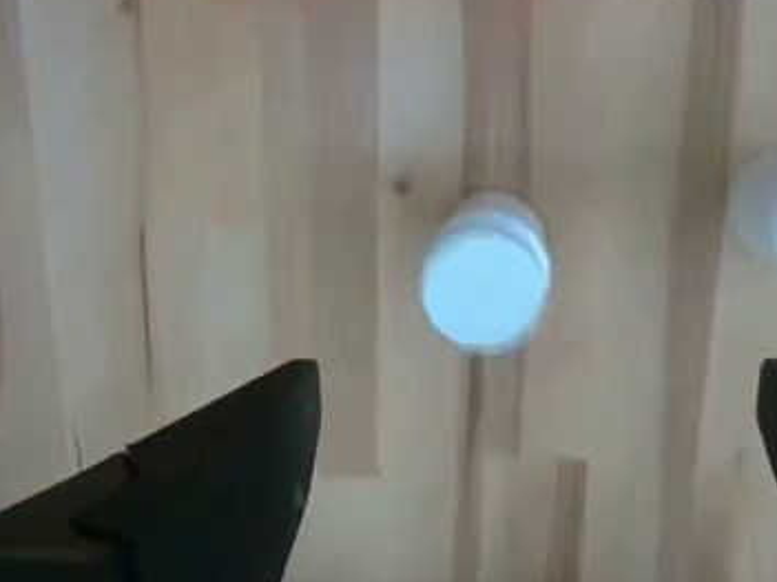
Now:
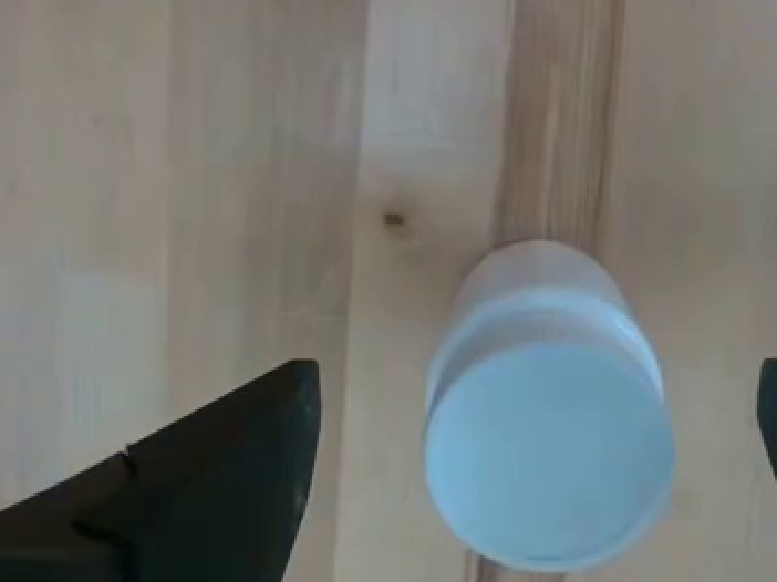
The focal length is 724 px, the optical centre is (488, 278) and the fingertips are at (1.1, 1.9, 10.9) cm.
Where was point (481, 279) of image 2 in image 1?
[454, 215]
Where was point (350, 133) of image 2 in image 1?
[372, 139]
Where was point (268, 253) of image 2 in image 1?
[326, 212]
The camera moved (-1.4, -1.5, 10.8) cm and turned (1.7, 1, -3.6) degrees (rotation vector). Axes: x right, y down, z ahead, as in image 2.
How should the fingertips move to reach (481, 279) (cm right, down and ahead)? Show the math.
Same point in image 1: (454, 215)
Lens distortion: small
Without the rotation = (454, 215) rotated by (-1.7, -1, 3.6) degrees = (445, 234)
Shift in y = 234 − 279 = -45 px
Pixels from centre = 234 − 278 = -44 px
Depth = (focal length × move down − pixels from centre × move ahead) / shift = (724 × (-1.5) − (-44) × 10.8) / (-45) = (-1086 − (-475.2)) / (-45) = -610.8 / (-45) = 13.6 cm
Right of the camera = (x − centre x) × depth / focal length = (481 − 488) × 13.6 / 724 = -0.1 cm
Down from the camera = (y − centre y) × depth / focal length = (279 − 278) × 13.6 / 724 = 0.0 cm
From the fingertips = (right, down, depth) − fingertips = (-0.1, 0.0, 13.6) − (1.1, 1.9, 10.9) = (-1.2, -1.9, 2.7) cm
Would closing now pinch that exact spot? no
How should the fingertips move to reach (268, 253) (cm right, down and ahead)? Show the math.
Same point in image 1: (326, 212)
Lens distortion: small
Without the rotation = (326, 212) rotated by (-1.7, -1, 3.6) degrees = (317, 223)
Shift in x = 317 − 268 = 49 px
Pixels from centre = 317 − 488 = -171 px
Depth = (focal length × move right − pixels from centre × move ahead) / shift = (724 × (-1.4) − (-171) × 10.8) / 49 = (-1013.6 − (-1846.8)) / 49 = 833.2 / 49 = 17.0 cm
Right of the camera = (x − centre x) × depth / focal length = (268 − 488) × 17.0 / 724 = -5.2 cm
Down from the camera = (y − centre y) × depth / focal length = (253 − 278) × 17.0 / 724 = -0.6 cm
From the fingertips = (right, down, depth) − fingertips = (-5.2, -0.6, 17.0) − (1.1, 1.9, 10.9) = (-6.3, -2.5, 6.1) cm
Would closing now pinch that exact spot? no
